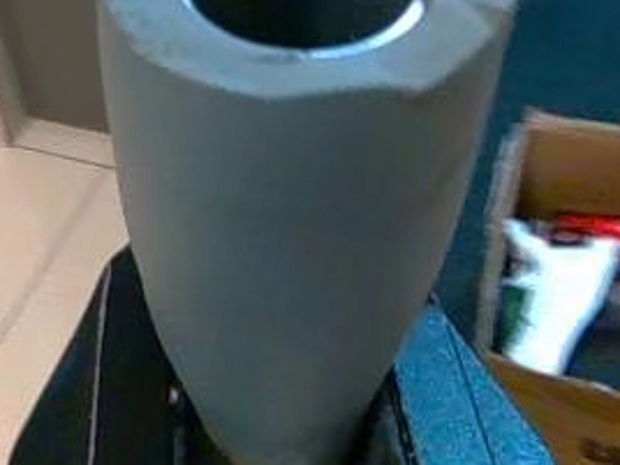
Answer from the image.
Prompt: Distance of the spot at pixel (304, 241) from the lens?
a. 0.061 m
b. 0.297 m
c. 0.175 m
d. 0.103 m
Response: a. 0.061 m

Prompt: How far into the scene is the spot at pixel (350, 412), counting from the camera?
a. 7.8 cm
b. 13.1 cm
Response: a. 7.8 cm

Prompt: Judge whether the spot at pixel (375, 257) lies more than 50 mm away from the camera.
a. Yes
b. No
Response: a. Yes

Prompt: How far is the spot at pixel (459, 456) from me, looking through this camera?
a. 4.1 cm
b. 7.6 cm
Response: b. 7.6 cm

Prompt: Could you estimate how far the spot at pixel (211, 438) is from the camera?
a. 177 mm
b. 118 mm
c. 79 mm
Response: c. 79 mm

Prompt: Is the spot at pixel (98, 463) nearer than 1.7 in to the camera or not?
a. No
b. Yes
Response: a. No

